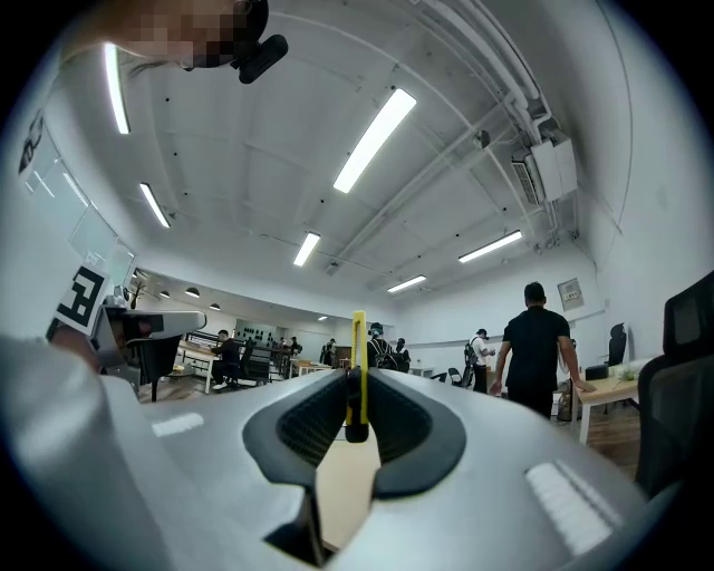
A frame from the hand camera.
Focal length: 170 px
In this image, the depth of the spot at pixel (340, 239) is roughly 156in.
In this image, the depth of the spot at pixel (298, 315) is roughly 240in.
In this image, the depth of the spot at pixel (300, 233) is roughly 152in.
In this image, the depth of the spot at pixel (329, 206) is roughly 121in.
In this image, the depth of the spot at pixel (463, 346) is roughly 158in.
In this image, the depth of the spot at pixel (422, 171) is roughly 81in.
